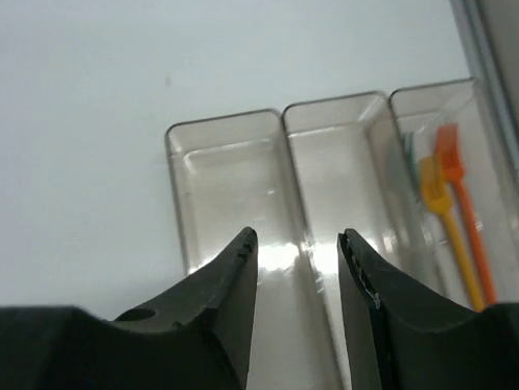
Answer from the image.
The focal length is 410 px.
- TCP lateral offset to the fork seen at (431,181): 10.9 cm right
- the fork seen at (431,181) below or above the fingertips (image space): above
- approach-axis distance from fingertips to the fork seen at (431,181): 13.8 cm
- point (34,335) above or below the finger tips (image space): below
